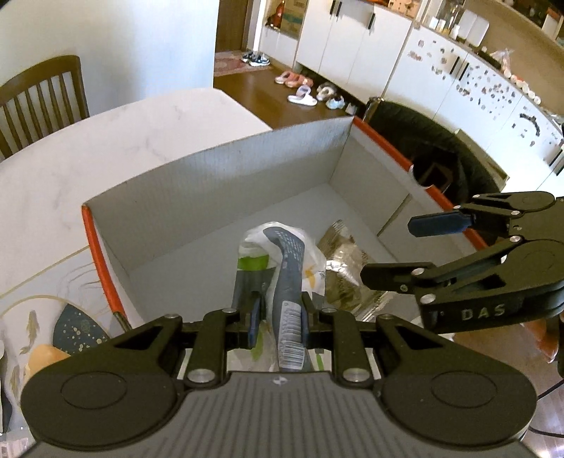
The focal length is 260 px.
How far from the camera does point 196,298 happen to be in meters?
0.237

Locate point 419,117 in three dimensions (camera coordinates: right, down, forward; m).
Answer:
(0.321, -0.269, 0.503)

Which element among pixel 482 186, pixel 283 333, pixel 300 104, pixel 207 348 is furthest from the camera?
pixel 300 104

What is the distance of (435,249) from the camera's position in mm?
245

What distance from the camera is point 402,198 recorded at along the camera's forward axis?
0.855 feet

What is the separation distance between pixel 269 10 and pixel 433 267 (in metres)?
3.044

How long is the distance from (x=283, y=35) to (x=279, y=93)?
766 millimetres

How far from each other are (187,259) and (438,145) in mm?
540

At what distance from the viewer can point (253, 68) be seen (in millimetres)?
2277

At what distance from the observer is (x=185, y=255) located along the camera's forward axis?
259 mm

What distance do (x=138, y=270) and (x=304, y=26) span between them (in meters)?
2.500

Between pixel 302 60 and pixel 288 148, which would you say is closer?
pixel 288 148

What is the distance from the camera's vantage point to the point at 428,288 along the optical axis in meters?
0.120

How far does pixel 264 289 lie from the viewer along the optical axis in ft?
0.440

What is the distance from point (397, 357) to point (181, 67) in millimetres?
1278

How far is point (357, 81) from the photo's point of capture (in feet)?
5.765

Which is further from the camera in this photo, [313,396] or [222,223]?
[222,223]

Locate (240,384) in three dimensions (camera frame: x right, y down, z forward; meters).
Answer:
(-0.009, 0.036, 0.057)

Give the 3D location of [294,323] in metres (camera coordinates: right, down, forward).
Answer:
(0.007, 0.041, 0.119)

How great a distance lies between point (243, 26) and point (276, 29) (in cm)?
48.0

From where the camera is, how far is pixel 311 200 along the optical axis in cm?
33.0

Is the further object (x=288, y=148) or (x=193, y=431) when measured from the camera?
(x=288, y=148)

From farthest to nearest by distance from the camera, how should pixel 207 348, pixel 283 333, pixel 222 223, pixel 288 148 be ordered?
pixel 222 223 > pixel 288 148 > pixel 283 333 > pixel 207 348
